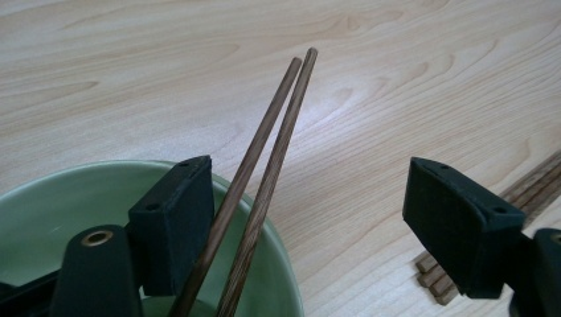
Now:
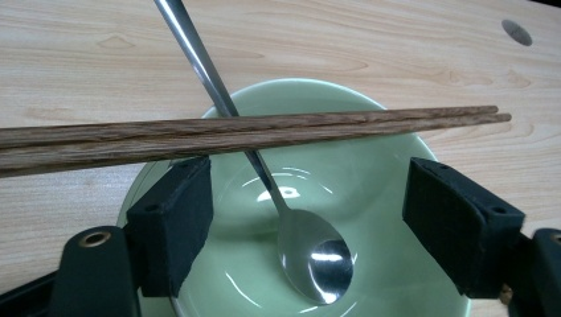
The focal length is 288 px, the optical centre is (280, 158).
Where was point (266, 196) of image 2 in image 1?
hidden
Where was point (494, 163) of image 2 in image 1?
[408, 120]
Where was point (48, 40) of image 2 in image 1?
out of view
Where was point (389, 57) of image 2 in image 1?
[267, 24]
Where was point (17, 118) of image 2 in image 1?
out of view
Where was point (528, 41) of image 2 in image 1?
out of view
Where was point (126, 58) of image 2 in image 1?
out of view
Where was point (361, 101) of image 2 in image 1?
[150, 170]
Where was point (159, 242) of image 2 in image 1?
on the gripper
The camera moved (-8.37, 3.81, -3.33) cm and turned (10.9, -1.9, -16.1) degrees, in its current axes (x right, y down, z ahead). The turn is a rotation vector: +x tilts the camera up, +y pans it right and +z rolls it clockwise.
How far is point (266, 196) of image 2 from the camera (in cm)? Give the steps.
Match in image 1: hidden, so can't triangulate
Depth ≈ 16.3 cm
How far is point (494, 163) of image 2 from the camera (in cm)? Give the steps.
Match in image 1: (408, 120)
Lens distortion: small
Corrected for the turn = (408, 120) rotated by (-10.9, 1.9, 16.1) degrees = (418, 213)
Shift in x = 418 − 494 = -76 px
Pixels from centre = 418 − 280 = 138 px
Depth = (focal length × move right − pixels from centre × move ahead) / shift = (288 × (-8.37) − 138 × (-3.33)) / (-76) = (-2410.56 − (-459.54)) / (-76) = -1951.02 / (-76) = 25.7 cm
